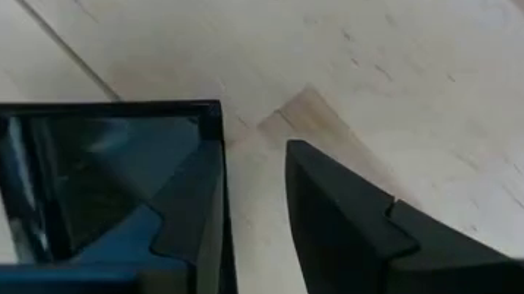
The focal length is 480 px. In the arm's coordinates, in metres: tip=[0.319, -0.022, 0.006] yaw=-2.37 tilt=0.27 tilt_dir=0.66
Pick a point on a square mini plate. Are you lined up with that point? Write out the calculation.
Square mini plate: at (104, 190)
Going straight down, the gripper lands at: (276, 138)
Gap right in the picture ≈ -0.049 m
Gap up in the picture ≈ -0.021 m
Picture right, in the arm's axes = (cos(yaw), sin(yaw)) = (cos(-2.37), sin(-2.37)) = (-0.717, -0.697)
Picture up, in the arm's axes = (-sin(yaw), cos(yaw)) = (0.697, -0.717)
Move = gap right * picture right + gap up * picture up = -0.049 * (-0.717, -0.697) + (-0.021) * (0.697, -0.717) = (0.020, 0.049) m
New position = tip + move = (0.319, -0.022) + (0.020, 0.049) = (0.339, 0.027) m
Distance to move = sqrt(0.020^2 + 0.049^2) = 0.053 m
Lined up (within 0.02 m)? 0.053 >= 0.02, so no
